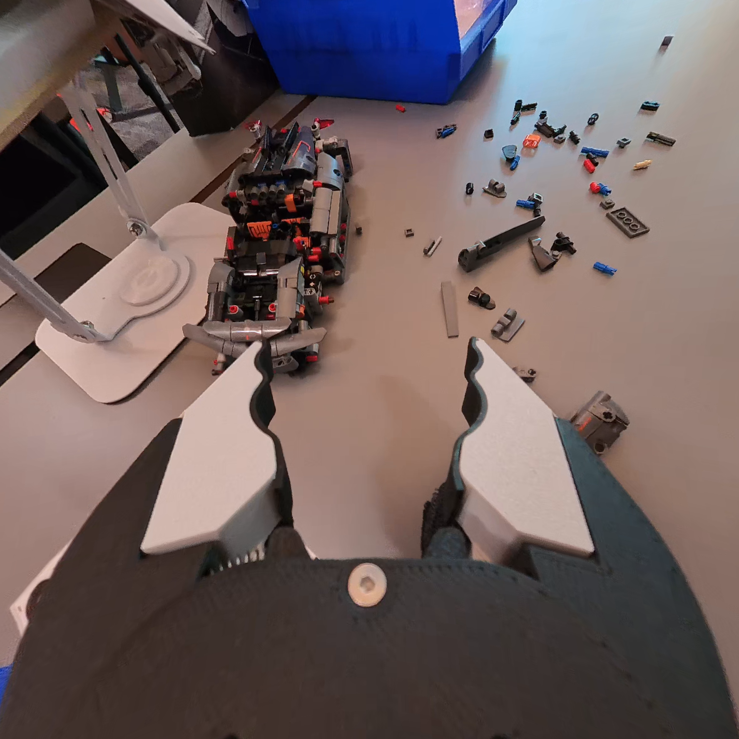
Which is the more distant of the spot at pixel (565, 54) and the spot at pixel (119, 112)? The spot at pixel (119, 112).
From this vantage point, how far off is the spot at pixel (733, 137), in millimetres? 285 millimeters.
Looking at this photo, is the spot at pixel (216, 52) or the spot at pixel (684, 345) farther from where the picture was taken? The spot at pixel (216, 52).
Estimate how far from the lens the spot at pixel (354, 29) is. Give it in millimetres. 360 millimeters.
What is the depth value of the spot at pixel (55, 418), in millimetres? 271 millimeters.
